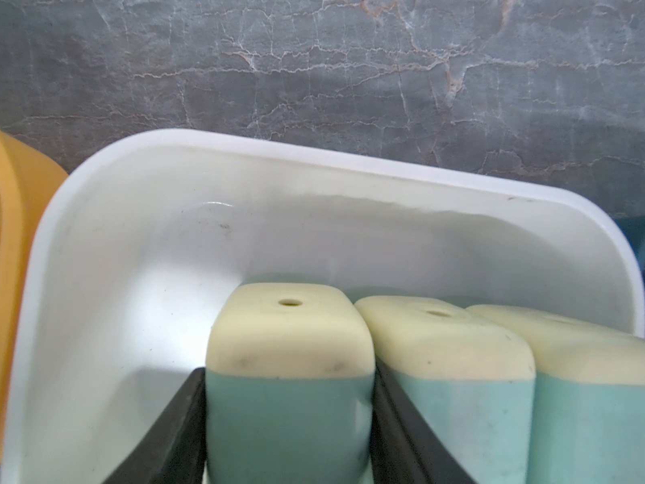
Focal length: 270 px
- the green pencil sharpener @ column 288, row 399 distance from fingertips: 20 mm
